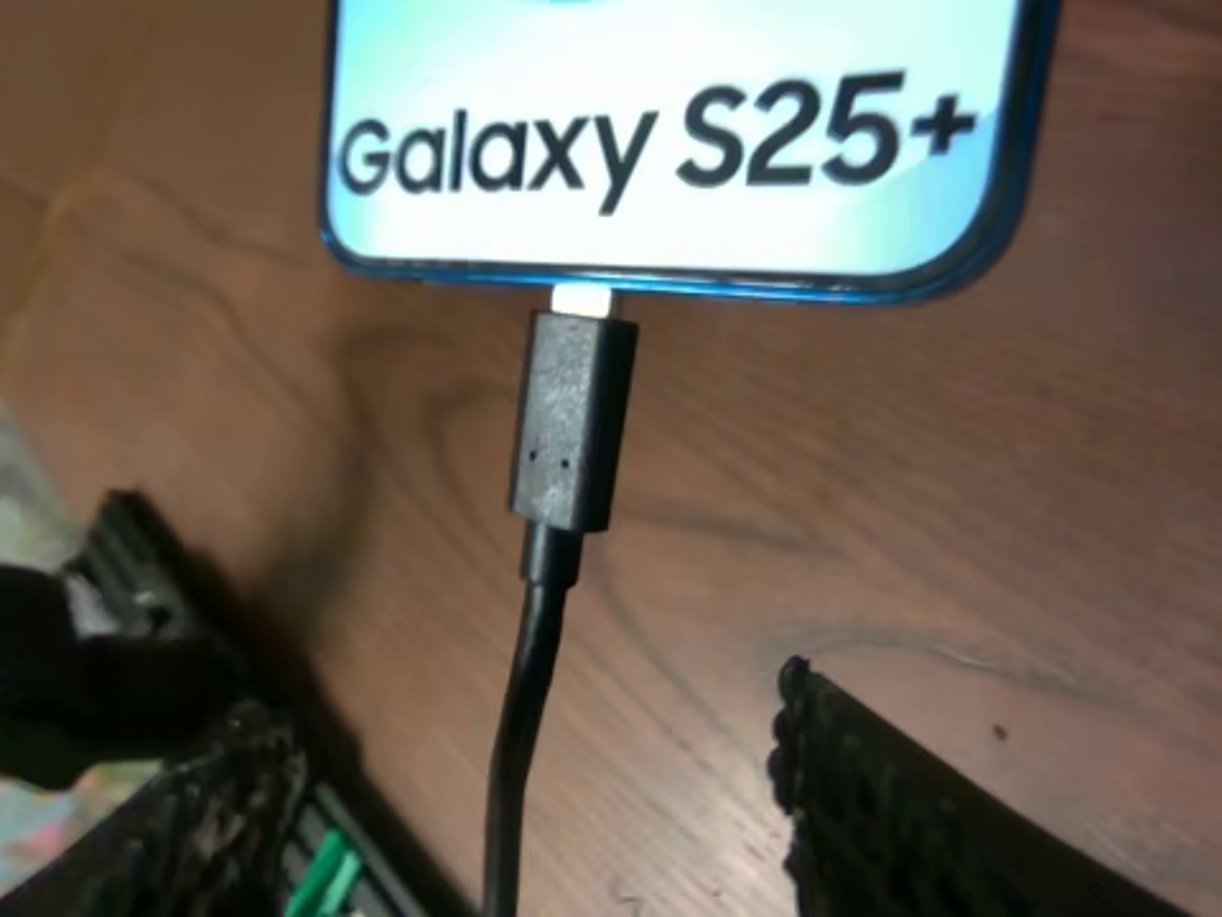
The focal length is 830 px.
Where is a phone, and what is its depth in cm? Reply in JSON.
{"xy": [721, 149], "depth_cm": 7.7}
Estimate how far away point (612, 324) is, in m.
0.09
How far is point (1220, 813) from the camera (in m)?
0.21
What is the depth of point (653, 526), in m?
0.33
